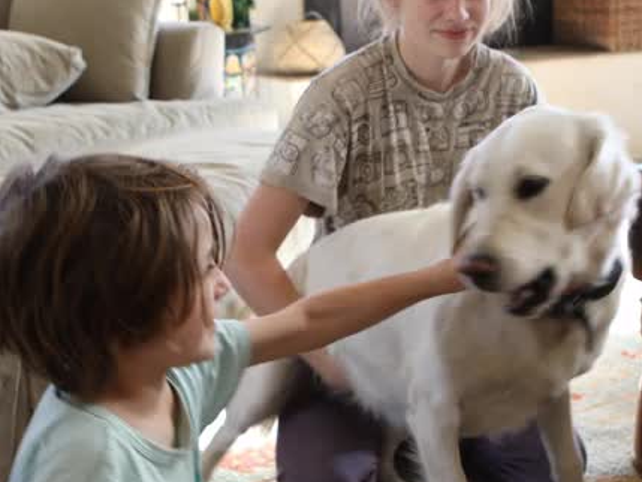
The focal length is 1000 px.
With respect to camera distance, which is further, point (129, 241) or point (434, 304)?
point (434, 304)

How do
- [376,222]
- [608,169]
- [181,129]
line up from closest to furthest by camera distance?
[608,169] → [376,222] → [181,129]

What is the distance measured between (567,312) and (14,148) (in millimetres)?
1421

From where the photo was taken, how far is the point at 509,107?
4.95 feet

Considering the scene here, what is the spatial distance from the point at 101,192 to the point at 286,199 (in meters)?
0.59

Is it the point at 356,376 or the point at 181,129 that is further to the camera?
the point at 181,129

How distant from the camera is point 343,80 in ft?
4.83

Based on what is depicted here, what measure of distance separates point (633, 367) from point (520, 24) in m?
2.64

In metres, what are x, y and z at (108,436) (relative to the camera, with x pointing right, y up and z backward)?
(-0.19, -0.17, -0.88)

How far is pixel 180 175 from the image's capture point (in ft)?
3.01

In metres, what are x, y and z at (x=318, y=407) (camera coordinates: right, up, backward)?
(0.00, -0.26, -1.57)

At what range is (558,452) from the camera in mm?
1387

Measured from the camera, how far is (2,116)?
2.41 meters

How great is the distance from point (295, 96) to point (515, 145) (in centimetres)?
273

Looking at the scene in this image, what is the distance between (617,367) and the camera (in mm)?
2240

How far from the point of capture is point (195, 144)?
2.18 meters

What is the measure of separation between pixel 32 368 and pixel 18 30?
6.89 ft

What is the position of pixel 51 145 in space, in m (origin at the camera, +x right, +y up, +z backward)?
(-0.60, 0.21, -2.24)

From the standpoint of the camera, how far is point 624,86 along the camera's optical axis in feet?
14.6

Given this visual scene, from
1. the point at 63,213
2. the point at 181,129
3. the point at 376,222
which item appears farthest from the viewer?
the point at 181,129

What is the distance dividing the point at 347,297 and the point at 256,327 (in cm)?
11

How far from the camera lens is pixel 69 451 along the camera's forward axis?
86 centimetres

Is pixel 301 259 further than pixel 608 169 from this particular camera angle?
Yes
